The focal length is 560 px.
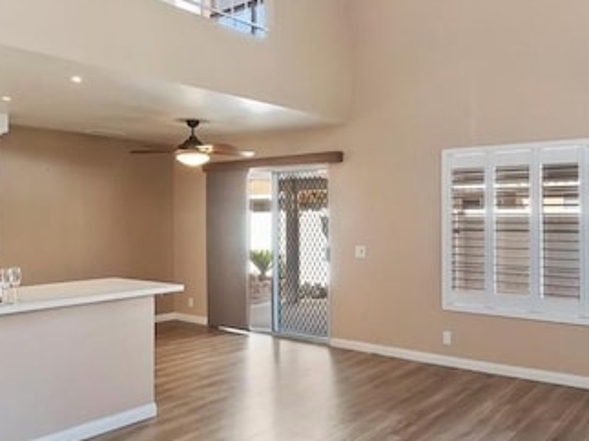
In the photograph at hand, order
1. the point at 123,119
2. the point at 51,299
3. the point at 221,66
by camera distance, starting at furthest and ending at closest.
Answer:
the point at 123,119 → the point at 221,66 → the point at 51,299

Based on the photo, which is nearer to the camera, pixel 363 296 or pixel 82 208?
pixel 363 296

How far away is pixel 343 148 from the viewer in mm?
6404

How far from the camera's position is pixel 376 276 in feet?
20.3

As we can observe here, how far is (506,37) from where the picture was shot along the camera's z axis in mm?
5153

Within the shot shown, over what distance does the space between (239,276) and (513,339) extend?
144 inches

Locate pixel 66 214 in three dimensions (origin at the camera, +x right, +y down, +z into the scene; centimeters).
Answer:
(-283, -8, 727)

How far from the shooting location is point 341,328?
255 inches

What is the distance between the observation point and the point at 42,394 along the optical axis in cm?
377

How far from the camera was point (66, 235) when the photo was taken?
727 cm

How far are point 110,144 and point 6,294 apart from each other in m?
4.14

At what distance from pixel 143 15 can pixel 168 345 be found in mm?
3964

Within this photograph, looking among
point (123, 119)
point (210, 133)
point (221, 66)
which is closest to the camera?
point (221, 66)

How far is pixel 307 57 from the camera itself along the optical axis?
5686mm

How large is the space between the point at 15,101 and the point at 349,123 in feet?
10.9

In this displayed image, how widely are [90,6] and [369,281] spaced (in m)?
3.89

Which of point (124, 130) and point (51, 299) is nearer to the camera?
point (51, 299)

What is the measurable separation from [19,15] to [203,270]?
193 inches

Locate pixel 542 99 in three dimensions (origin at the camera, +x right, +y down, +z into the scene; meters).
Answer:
(2.29, -1.12, 4.94)

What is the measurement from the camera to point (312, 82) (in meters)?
5.75

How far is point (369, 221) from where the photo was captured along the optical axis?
6223 mm

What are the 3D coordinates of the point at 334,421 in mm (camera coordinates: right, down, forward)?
(310, 1493, 4130)
